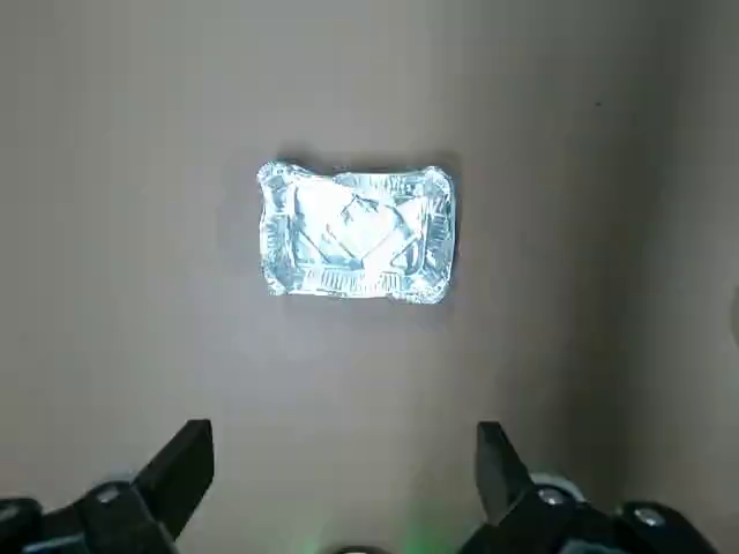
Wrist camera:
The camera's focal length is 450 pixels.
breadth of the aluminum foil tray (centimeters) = 14.6
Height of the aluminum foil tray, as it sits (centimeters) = 4.5
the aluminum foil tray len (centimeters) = 23.0
